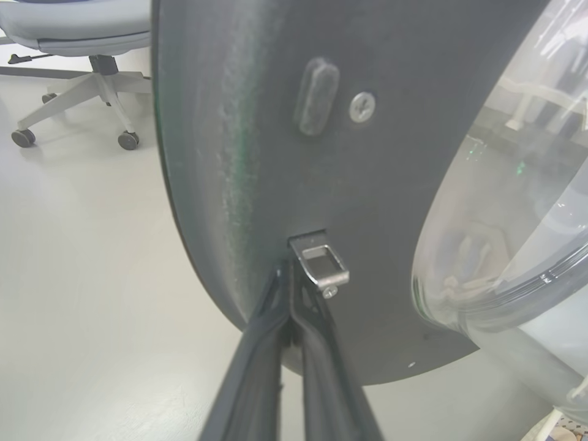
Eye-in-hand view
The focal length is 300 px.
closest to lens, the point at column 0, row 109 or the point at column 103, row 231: the point at column 103, row 231
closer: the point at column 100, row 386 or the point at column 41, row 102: the point at column 100, row 386
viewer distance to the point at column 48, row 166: 88 centimeters
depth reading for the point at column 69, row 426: 43 centimeters
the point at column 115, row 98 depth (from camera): 100 centimeters
